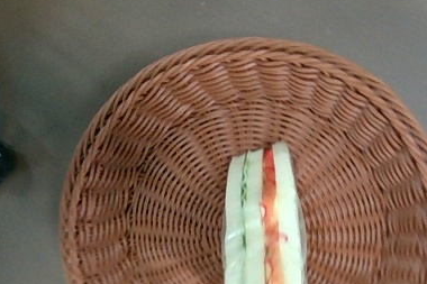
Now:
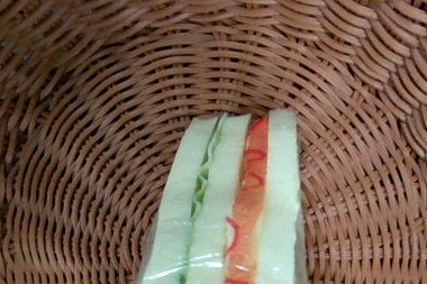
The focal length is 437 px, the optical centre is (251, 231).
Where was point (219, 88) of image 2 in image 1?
[240, 137]
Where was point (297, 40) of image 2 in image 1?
[277, 102]
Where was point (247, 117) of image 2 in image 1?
[261, 150]
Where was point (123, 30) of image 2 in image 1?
[179, 118]
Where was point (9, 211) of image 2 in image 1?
[131, 235]
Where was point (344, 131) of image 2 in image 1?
[315, 145]
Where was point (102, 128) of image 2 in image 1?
[178, 175]
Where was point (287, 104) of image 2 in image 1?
[280, 138]
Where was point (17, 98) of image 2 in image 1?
[127, 169]
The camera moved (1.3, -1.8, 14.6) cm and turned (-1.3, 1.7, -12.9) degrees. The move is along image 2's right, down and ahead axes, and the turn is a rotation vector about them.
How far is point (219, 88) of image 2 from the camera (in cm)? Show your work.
Match in image 1: (240, 137)
Lens distortion: small
Without the rotation = (240, 137) rotated by (1.3, -1.7, 12.9) degrees = (250, 125)
Shift in y = 125 − 88 = 37 px
Pixels from centre = 125 − 231 = -106 px
Depth = (focal length × move down − pixels from centre × move ahead) ÷ shift = (437 × (-1.8) − (-106) × 14.6) ÷ 37 = (-786.6 − (-1547.6)) ÷ 37 = 761 ÷ 37 = 20.6 cm
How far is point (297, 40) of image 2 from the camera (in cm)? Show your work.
Match in image 1: (277, 102)
Lens distortion: small
Without the rotation = (277, 102) rotated by (1.3, -1.7, 12.9) degrees = (294, 99)
Shift in y = 99 − 40 = 59 px
Pixels from centre = 99 − 231 = -132 px
Depth = (focal length × move down − pixels from centre × move ahead) ÷ shift = (437 × (-1.8) − (-132) × 14.6) ÷ 59 = (-786.6 − (-1927.2)) ÷ 59 = 1140.6 ÷ 59 = 19.3 cm
